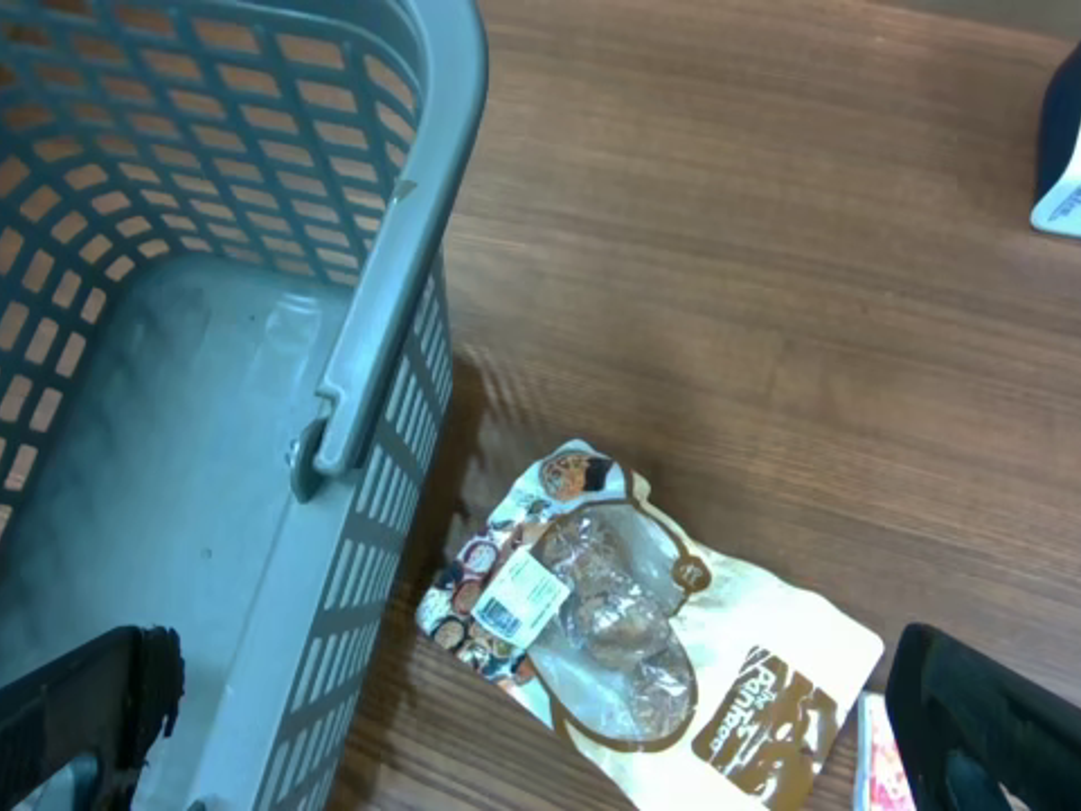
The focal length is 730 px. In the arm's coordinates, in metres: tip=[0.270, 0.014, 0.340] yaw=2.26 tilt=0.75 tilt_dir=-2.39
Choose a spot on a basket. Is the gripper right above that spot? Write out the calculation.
Basket: at (131, 188)
Spot straight below the gripper: (556, 635)
Gap right in the image ≈ -0.241 m
Gap up in the image ≈ 0.241 m
Image right, in the arm's axes = (cos(yaw), sin(yaw)) = (cos(2.26), sin(2.26)) = (-0.636, 0.772)
Image up, in the arm's axes = (-sin(yaw), cos(yaw)) = (-0.772, -0.636)
Move = gap right · image right + gap up · image up = -0.241 · (-0.636, 0.772) + 0.241 · (-0.772, -0.636) = (-0.033, -0.339) m
Goal = tip + move = (0.270, 0.014) + (-0.033, -0.339) = (0.237, -0.325) m
Distance to move = √((-0.033)² + (-0.339)²) = 0.341 m
Lined up (within 0.02 m)? 0.341 ≥ 0.02, so no
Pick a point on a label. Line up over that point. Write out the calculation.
Label: at (521, 598)
Spot straight below the gripper: (556, 635)
Gap right in the image ≈ -0.020 m
Gap up in the image ≈ 0.020 m
Image right, in the arm's axes = (cos(yaw), sin(yaw)) = (cos(2.26), sin(2.26)) = (-0.636, 0.772)
Image up, in the arm's axes = (-sin(yaw), cos(yaw)) = (-0.772, -0.636)
Move = gap right · image right + gap up · image up = -0.020 · (-0.636, 0.772) + 0.020 · (-0.772, -0.636) = (-0.003, -0.028) m
Goal = tip + move = (0.270, 0.014) + (-0.003, -0.028) = (0.267, -0.014) m
Distance to move = √((-0.003)² + (-0.028)²) = 0.028 m
Lined up already (within 0.02 m)? 0.028 ≥ 0.02, so no
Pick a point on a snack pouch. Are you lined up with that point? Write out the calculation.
Snack pouch: at (688, 665)
Spot straight below the gripper: (556, 635)
Gap right in the image ≈ 0.073 m
Gap up in the image ≈ -0.016 m
Image right, in the arm's axes = (cos(yaw), sin(yaw)) = (cos(2.26), sin(2.26)) = (-0.636, 0.772)
Image up, in the arm's axes = (-sin(yaw), cos(yaw)) = (-0.772, -0.636)
Move = gap right · image right + gap up · image up = 0.073 · (-0.636, 0.772) + (-0.016) · (-0.772, -0.636) = (-0.034, 0.067) m
Goal = tip + move = (0.270, 0.014) + (-0.034, 0.067) = (0.236, 0.081) m
Distance to move = √((-0.034)² + 0.067²) = 0.075 m
Lined up (within 0.02 m)? 0.075 ≥ 0.02, so no
